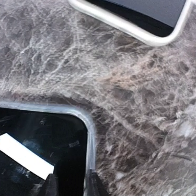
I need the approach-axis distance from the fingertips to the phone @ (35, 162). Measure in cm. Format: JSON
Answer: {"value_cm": 1.7}
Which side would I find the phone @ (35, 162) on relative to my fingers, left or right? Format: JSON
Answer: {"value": "left"}
